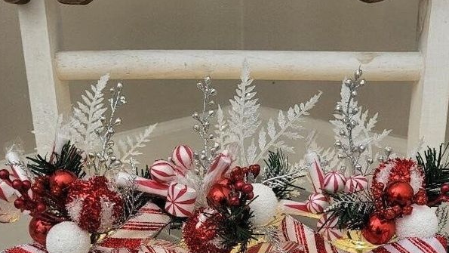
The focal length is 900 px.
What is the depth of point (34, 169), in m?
0.905
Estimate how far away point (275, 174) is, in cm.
93.1
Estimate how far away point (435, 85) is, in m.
1.080
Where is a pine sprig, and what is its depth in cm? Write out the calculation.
Pixel: (59, 162)
Endpoints: (28, 165), (83, 159)
Apparent size = sqrt((83 - 28)**2 + (165 - 159)**2) = 55 px
Real size ~ 5.6 cm
Distance = focal length * real size / apparent size = 900 * 5.6 / 55 = 91.6 cm
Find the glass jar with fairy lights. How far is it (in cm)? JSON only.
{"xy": [373, 246], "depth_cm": 91.5}
